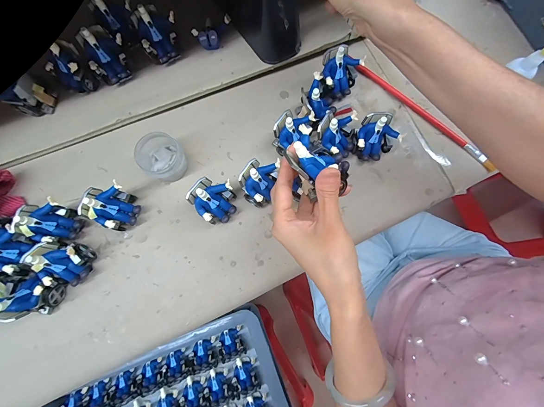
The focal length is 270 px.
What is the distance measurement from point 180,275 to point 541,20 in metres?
0.610

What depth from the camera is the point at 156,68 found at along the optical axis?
379 mm

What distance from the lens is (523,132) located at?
0.233 metres

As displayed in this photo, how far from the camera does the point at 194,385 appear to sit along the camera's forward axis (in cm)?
51.1

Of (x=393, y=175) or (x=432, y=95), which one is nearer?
(x=432, y=95)

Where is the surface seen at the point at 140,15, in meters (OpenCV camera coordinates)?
(-0.161, -0.231, 0.332)

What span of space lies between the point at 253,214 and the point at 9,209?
31.3cm

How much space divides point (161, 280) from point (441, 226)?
487mm

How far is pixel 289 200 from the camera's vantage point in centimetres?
24.9

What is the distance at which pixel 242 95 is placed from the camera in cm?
39.1

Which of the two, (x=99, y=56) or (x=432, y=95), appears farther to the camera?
(x=99, y=56)

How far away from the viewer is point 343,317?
0.739 feet

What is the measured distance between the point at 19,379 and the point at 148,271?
7.28 inches

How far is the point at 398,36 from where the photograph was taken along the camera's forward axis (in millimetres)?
234

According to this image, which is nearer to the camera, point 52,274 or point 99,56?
point 52,274

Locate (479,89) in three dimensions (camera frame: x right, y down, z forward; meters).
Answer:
(0.176, -0.097, 0.231)

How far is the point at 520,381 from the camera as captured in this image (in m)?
0.174

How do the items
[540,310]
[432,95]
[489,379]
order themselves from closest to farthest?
[489,379], [540,310], [432,95]

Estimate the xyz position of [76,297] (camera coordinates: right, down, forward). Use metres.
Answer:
(-0.242, 0.116, 0.337)

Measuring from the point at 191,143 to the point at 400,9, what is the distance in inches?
10.78

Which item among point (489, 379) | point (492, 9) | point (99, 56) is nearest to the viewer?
point (489, 379)

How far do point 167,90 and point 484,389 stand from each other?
440 mm

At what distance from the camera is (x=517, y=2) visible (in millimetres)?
398
